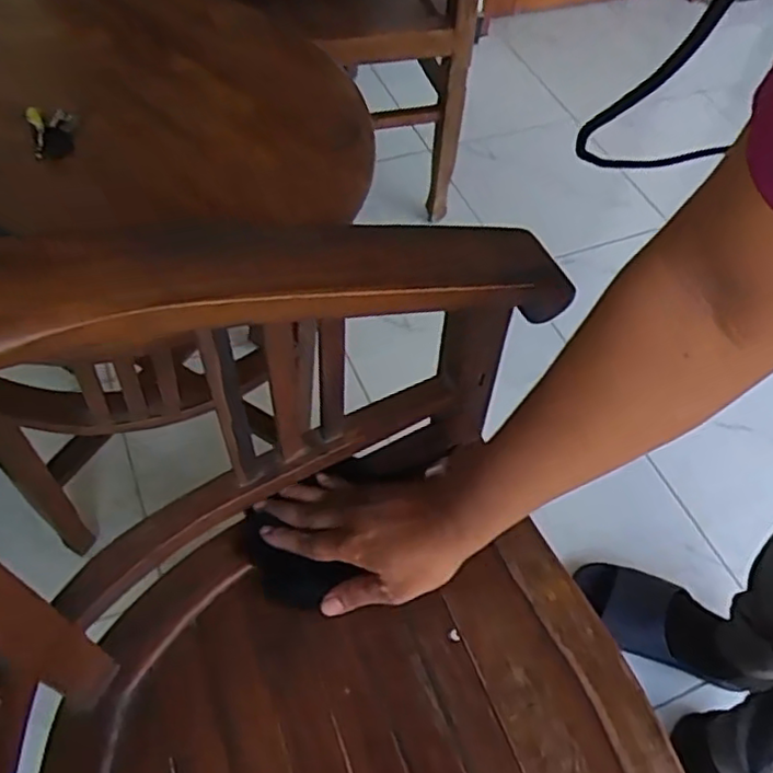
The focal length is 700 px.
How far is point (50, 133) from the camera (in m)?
0.610
